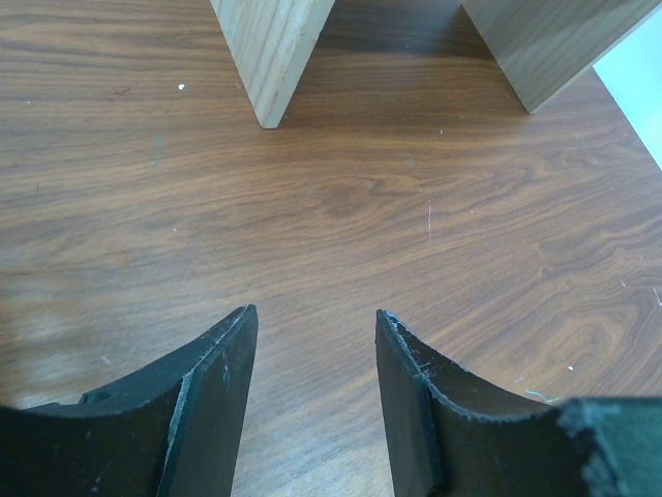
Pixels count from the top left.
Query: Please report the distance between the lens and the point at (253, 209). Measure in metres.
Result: about 0.305 metres
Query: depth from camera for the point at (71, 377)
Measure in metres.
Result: about 0.217 metres
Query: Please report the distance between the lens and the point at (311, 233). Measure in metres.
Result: about 0.318 metres
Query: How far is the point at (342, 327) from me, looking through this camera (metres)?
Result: about 0.297 metres
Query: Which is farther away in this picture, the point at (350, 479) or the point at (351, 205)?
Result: the point at (351, 205)
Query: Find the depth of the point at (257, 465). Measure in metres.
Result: about 0.238 metres
